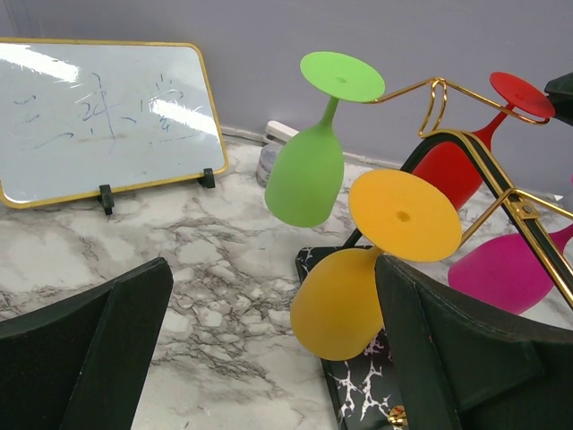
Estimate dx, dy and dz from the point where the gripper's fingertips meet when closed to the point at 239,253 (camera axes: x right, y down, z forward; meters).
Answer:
(-0.065, 0.029, 0.356)

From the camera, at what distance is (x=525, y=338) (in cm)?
6.1

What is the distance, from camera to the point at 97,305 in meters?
0.093

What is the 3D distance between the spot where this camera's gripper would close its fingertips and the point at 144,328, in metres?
0.055

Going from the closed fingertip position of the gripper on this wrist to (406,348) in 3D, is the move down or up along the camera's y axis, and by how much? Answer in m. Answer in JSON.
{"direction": "down", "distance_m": 0.023}

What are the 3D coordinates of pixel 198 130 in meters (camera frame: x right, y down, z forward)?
(-0.143, -0.139, 0.546)

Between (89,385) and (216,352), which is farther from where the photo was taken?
(216,352)

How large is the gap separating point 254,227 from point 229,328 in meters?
0.165

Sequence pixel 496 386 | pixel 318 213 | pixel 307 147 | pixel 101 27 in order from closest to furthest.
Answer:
1. pixel 496 386
2. pixel 307 147
3. pixel 318 213
4. pixel 101 27

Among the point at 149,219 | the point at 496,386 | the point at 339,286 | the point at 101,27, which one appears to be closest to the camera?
the point at 496,386

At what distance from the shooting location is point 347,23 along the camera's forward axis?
544 mm

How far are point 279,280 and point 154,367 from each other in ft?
0.628

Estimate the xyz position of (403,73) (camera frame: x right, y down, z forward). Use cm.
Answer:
(19.9, -25.7, 61.2)

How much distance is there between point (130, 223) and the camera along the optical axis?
19.05 inches

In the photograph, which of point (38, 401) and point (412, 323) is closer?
point (38, 401)

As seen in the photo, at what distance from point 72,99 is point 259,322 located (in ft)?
1.257

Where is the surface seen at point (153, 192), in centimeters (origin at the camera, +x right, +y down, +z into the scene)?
(-20.6, -4.2, 52.8)

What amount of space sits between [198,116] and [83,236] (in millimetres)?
241

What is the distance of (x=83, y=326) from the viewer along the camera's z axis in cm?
8.5

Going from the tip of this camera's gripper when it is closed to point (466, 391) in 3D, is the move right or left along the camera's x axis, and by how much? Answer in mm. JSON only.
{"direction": "right", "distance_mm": 46}

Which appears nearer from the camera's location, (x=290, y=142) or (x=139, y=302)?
(x=139, y=302)

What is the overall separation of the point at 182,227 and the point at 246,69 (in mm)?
292

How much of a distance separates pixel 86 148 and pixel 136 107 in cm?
9.1

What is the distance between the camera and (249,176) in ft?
1.990

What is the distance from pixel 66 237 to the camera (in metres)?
0.445

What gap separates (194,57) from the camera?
552mm

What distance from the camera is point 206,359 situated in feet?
1.322
